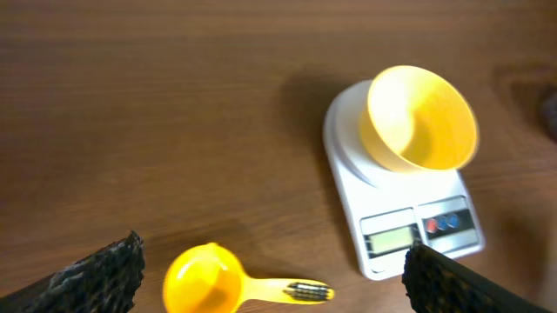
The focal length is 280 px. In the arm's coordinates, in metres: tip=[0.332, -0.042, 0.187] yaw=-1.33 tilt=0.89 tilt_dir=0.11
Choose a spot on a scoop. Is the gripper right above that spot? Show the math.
Scoop: at (210, 286)
Spot straight below the gripper: (245, 274)
Gap right in the picture ~ -0.031 m
Gap up in the picture ~ -0.011 m
Picture right, in the arm's axes = (cos(yaw), sin(yaw)) = (cos(-1.33), sin(-1.33)) = (0.238, -0.971)
Picture up, in the arm's axes = (-sin(yaw), cos(yaw)) = (0.971, 0.238)
Move = gap right * picture right + gap up * picture up = -0.031 * (0.238, -0.971) + (-0.011) * (0.971, 0.238) = (-0.018, 0.027) m
Goal = tip + move = (0.332, -0.042) + (-0.018, 0.027) = (0.314, -0.015) m
Length of the move = sqrt((-0.018)**2 + 0.027**2) = 0.032 m
Lined up (within 0.02 m)? 0.032 >= 0.02, so no
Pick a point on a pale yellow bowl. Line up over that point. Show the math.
Pale yellow bowl: at (419, 126)
Spot straight below the gripper: (245, 274)
Gap right in the picture ~ 0.190 m
Gap up in the picture ~ 0.159 m
Picture right, in the arm's axes = (cos(yaw), sin(yaw)) = (cos(-1.33), sin(-1.33)) = (0.238, -0.971)
Picture up, in the arm's axes = (-sin(yaw), cos(yaw)) = (0.971, 0.238)
Move = gap right * picture right + gap up * picture up = 0.190 * (0.238, -0.971) + 0.159 * (0.971, 0.238) = (0.200, -0.147) m
Goal = tip + move = (0.332, -0.042) + (0.200, -0.147) = (0.532, -0.189) m
Length of the move = sqrt(0.200**2 + (-0.147)**2) = 0.248 m
Lined up already (within 0.02 m)? 0.248 >= 0.02, so no
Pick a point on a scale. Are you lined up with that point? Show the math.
Scale: at (406, 208)
Spot straight below the gripper: (245, 274)
Gap right in the picture ~ 0.170 m
Gap up in the picture ~ 0.067 m
Picture right, in the arm's axes = (cos(yaw), sin(yaw)) = (cos(-1.33), sin(-1.33)) = (0.238, -0.971)
Picture up, in the arm's axes = (-sin(yaw), cos(yaw)) = (0.971, 0.238)
Move = gap right * picture right + gap up * picture up = 0.170 * (0.238, -0.971) + 0.067 * (0.971, 0.238) = (0.106, -0.149) m
Goal = tip + move = (0.332, -0.042) + (0.106, -0.149) = (0.438, -0.191) m
Length of the move = sqrt(0.106**2 + (-0.149)**2) = 0.183 m
Lined up (within 0.02 m)? 0.183 >= 0.02, so no
